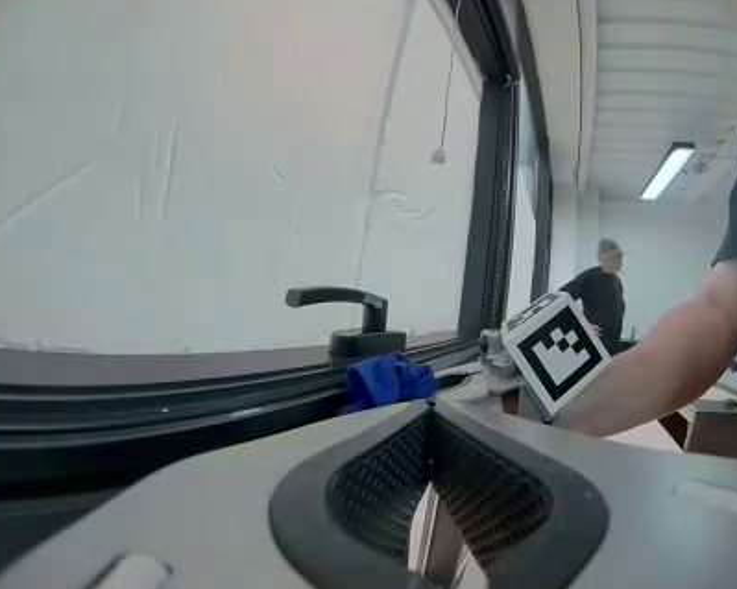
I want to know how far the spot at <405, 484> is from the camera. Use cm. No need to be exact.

9

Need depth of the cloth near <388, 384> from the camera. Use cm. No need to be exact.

22

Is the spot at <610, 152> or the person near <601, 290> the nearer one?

person near <601, 290>

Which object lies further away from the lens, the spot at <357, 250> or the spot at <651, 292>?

spot at <651, 292>

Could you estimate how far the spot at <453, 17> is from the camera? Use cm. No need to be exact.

46

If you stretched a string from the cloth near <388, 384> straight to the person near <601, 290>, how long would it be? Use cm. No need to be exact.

224

